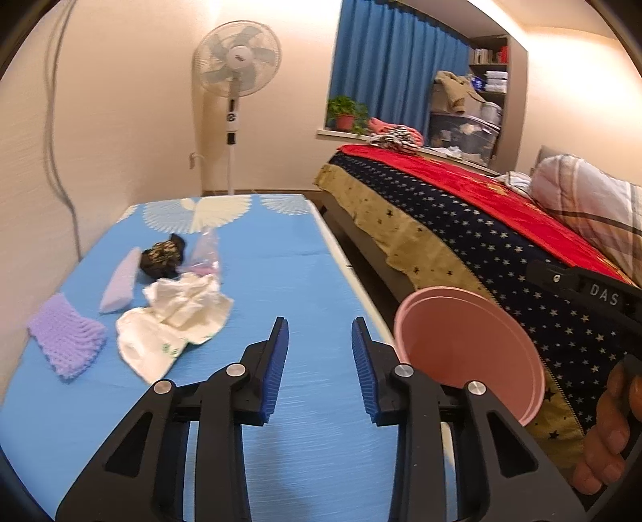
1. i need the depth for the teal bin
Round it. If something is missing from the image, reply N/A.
N/A
